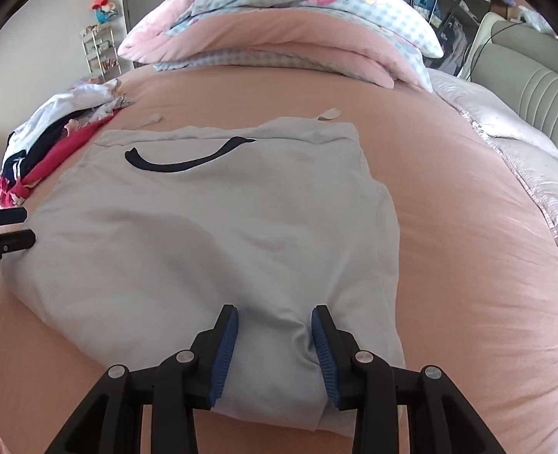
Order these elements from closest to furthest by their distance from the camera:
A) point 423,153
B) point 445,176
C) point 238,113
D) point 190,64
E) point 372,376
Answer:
point 372,376 → point 445,176 → point 423,153 → point 238,113 → point 190,64

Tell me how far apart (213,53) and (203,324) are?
0.775 m

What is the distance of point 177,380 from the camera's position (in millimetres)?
54

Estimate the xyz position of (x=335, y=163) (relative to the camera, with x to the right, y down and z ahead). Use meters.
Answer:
(0.044, -0.050, 0.175)

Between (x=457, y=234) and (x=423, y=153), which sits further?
(x=423, y=153)

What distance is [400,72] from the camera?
42.0cm

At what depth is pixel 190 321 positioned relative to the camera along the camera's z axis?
0.099 m

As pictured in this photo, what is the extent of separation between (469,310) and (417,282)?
39 mm

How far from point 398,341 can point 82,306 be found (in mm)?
173

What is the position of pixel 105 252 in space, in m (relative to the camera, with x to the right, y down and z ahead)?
(-0.112, 0.013, 0.122)

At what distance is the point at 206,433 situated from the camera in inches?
2.88

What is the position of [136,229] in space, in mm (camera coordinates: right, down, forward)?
(-92, -1, 133)

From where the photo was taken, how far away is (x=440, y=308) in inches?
3.85

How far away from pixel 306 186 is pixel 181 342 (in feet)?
0.391

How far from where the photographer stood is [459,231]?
13.9cm

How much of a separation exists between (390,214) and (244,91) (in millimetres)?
329

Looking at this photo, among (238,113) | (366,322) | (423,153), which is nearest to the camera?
(366,322)

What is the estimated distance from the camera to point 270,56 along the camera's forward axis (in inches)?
20.75

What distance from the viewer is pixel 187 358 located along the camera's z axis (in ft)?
0.214

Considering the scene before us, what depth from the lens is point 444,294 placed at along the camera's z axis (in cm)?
10.4

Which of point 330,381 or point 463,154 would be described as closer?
point 330,381

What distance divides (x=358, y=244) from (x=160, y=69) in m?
0.966
